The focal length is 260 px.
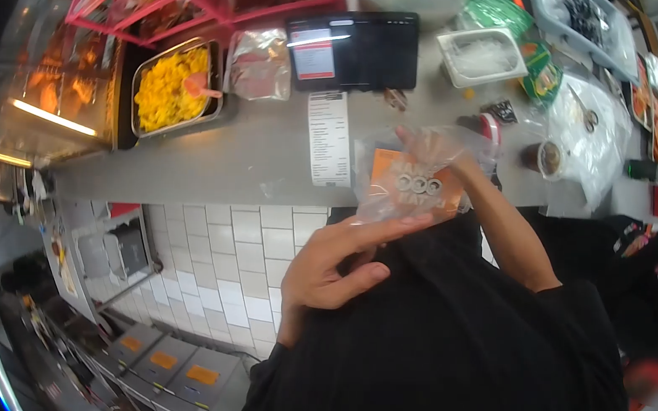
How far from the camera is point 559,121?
0.405 m

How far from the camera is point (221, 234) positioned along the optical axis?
142.0 centimetres

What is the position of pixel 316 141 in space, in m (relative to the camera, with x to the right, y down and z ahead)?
(-0.026, -0.131, 0.518)

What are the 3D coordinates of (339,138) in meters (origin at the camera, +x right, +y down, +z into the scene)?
(0.021, -0.134, 0.509)

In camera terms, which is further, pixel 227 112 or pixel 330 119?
pixel 227 112

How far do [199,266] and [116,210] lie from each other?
0.700 meters

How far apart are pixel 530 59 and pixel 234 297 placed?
189.9 cm

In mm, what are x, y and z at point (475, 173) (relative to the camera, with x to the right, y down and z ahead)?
(207, -44, 323)

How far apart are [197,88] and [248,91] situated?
0.121 m

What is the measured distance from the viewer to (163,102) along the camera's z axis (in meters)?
0.521

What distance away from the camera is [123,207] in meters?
1.334

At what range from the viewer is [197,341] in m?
1.834

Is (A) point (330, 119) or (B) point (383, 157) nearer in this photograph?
(B) point (383, 157)

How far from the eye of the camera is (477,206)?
0.331 meters

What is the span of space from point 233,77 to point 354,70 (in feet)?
0.946

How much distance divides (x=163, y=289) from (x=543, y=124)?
7.883 feet

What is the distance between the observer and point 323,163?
20.83 inches

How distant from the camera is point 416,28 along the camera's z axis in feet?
1.219

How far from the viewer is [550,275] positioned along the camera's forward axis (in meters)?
0.249

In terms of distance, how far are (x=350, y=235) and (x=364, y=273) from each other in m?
0.037
